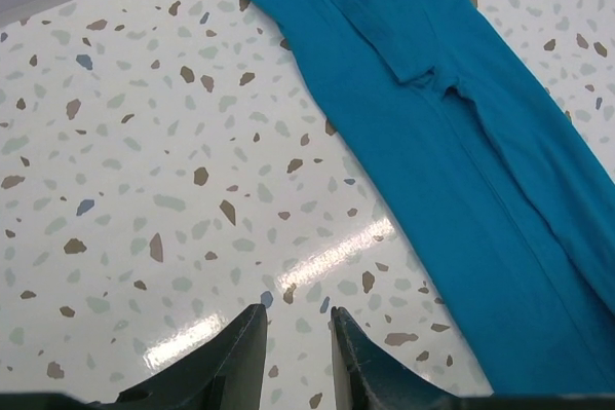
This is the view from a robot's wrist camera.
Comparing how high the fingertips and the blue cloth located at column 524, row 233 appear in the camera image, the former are lower.
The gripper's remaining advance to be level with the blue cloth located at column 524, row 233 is 19.2 centimetres.
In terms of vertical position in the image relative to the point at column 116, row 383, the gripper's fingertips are further up.
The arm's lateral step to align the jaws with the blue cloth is 21.4 centimetres right.
